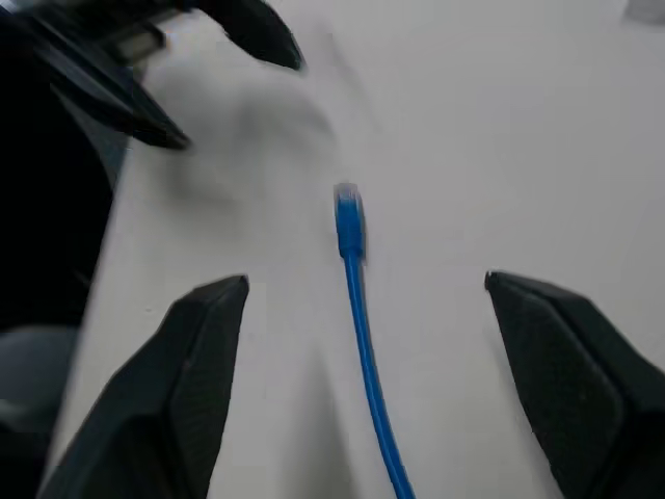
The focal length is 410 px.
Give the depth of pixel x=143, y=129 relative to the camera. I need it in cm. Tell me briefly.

15 cm, roughly.

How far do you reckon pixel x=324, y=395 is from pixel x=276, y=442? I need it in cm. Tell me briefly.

approx 2 cm

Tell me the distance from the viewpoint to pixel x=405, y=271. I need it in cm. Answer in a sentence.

The depth is 17 cm.

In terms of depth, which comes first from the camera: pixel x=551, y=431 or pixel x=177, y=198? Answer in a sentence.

Pretty sure it's pixel x=551, y=431.

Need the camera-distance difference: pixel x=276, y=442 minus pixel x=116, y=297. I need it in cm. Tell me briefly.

-5 cm, approximately.

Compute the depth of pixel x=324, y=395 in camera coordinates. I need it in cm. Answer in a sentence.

The camera is 14 cm from pixel x=324, y=395.

